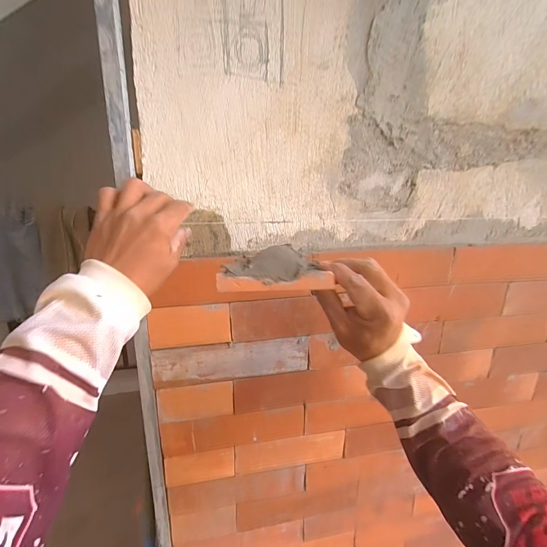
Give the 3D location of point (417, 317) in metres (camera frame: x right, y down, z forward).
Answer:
(0.244, 0.074, 0.507)

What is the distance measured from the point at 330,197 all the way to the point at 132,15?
0.318 meters

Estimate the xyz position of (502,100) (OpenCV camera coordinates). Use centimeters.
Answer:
(34.5, -26.0, 44.9)

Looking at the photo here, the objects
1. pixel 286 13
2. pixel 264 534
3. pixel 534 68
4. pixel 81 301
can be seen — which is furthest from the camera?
pixel 264 534

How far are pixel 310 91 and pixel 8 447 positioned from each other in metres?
0.463

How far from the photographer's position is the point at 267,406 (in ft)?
1.583

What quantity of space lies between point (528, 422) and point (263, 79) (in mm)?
807

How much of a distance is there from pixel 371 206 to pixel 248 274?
26.7 cm

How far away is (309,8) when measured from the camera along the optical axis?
0.367m

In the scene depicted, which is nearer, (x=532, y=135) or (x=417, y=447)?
(x=417, y=447)

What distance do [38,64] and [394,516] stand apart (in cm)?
194.9

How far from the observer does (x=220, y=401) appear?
18.18 inches

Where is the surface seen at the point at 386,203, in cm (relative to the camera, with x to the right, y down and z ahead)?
(17.4, -10.7, 46.0)

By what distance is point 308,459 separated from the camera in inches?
20.90

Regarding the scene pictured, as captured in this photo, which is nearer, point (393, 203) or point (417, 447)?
point (417, 447)

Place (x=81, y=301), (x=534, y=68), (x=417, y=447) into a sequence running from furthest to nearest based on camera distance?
(x=534, y=68), (x=417, y=447), (x=81, y=301)

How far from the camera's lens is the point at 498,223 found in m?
0.512

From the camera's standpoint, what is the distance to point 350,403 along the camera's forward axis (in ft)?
1.677

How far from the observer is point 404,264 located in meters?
0.495

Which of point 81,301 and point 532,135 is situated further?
point 532,135

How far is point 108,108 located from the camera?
0.337 metres

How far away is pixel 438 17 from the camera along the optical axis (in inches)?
15.73

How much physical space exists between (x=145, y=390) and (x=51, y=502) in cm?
21.0
